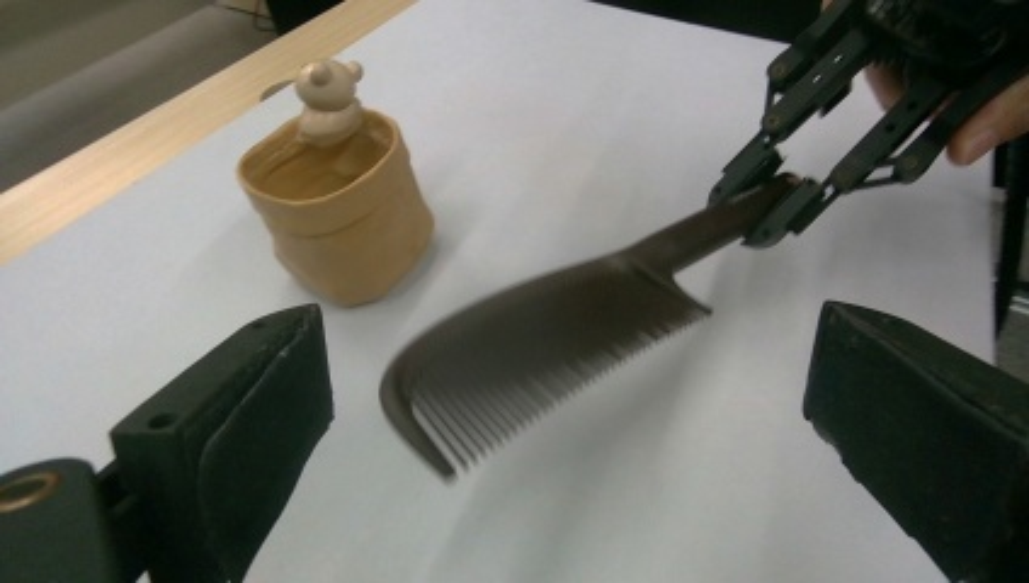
If the robot picked up the dark tool handle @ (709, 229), which horizontal direction would it need to carry it to reach the figurine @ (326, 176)? Return JSON.
Answer: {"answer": "left"}
To get the dark brown comb over to the figurine, would it have to move closer to the camera or farther from the camera? Return JSON.
Answer: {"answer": "farther"}
Which way along the image's horizontal axis does the dark brown comb need to go to meet the dark tool handle? Reply with left or right. Return JSON.
Answer: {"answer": "right"}
Looking at the gripper camera image, is the figurine wider than 1 inch? Return JSON.
Answer: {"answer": true}
